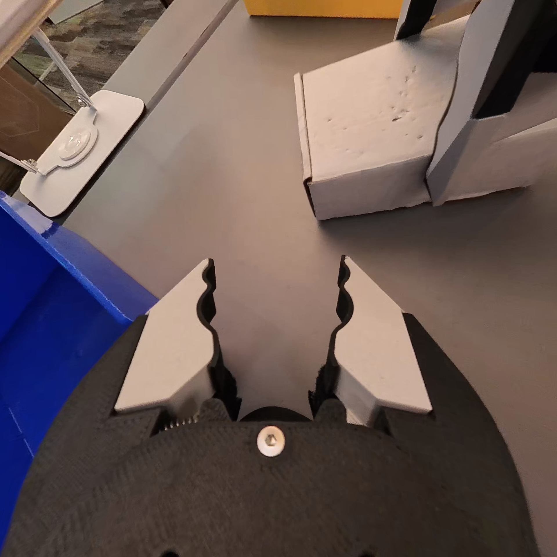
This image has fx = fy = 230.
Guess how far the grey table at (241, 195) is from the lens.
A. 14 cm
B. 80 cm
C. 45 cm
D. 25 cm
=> D. 25 cm
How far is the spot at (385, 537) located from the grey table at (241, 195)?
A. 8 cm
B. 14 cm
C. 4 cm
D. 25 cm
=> D. 25 cm
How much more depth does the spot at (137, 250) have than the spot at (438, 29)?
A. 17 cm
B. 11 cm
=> B. 11 cm
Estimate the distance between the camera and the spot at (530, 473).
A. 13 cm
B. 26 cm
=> A. 13 cm
